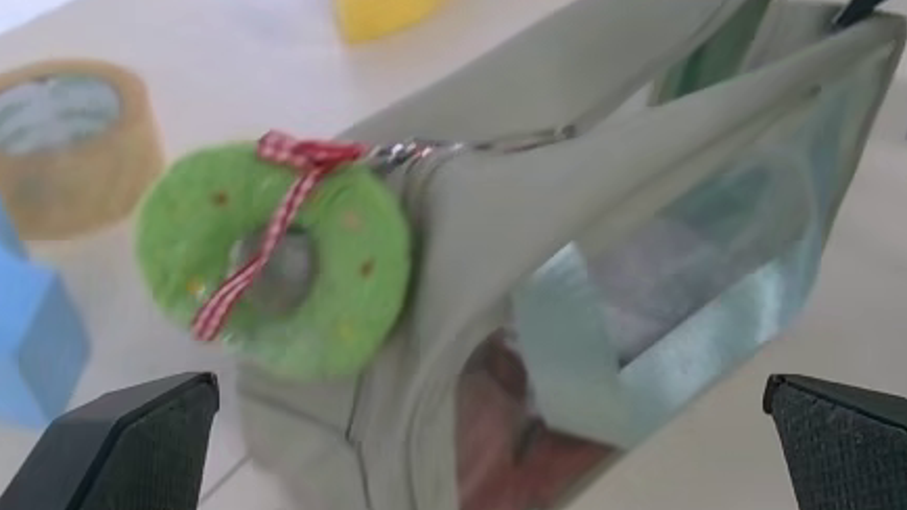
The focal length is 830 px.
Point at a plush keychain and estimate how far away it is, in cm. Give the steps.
Position in the image: (274, 245)
Endpoints: (139, 232), (409, 275)
Apparent size = sqrt((409 - 139)**2 + (275 - 232)**2) = 273 px
Actual size ~ 7.0 cm
Depth = focal length * actual size / apparent size = 830 * 7.0 / 273 = 21.3 cm
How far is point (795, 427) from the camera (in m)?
0.096
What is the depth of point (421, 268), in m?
0.214
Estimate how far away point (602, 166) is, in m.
0.219
